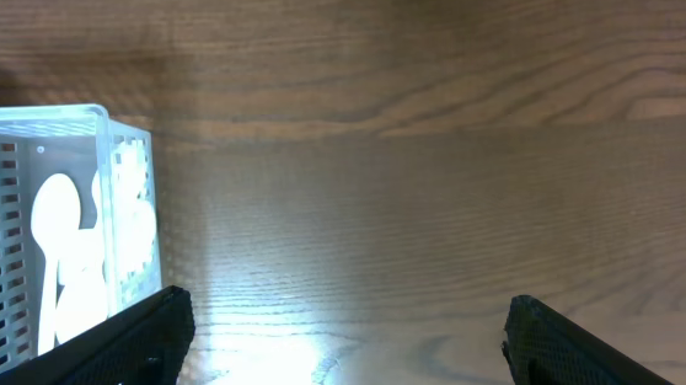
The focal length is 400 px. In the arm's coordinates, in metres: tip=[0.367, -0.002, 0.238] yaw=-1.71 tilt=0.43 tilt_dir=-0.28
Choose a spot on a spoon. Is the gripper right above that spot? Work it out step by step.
Spoon: pixel (57, 202)
Spot straight below the gripper: (329, 215)
Gap right in the image ≈ -0.225 m
Gap up in the image ≈ 0.010 m
Image right, in the arm's axes = (cos(yaw), sin(yaw)) = (cos(-1.71), sin(-1.71)) = (-0.139, -0.990)
Image up, in the arm's axes = (-sin(yaw), cos(yaw)) = (0.990, -0.139)
Move = gap right × image right + gap up × image up = -0.225 × (-0.139, -0.990) + 0.010 × (0.990, -0.139) = (0.041, 0.221) m
New position = tip + move = (0.367, -0.002) + (0.041, 0.221) = (0.408, 0.219) m
Length of the move = √(0.041² + 0.221²) = 0.225 m
Lined up (within 0.02 m)? 0.225 ≥ 0.02, so no
